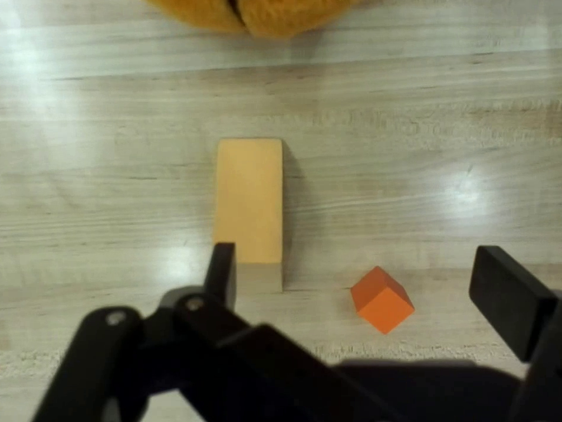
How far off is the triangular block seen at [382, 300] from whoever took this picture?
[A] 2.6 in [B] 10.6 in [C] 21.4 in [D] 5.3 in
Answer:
[B]
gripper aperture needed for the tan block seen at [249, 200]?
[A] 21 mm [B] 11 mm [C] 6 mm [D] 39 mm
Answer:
[D]
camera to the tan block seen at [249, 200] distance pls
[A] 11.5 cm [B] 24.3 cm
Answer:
[B]
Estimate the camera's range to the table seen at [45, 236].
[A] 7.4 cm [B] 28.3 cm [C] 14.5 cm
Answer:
[B]
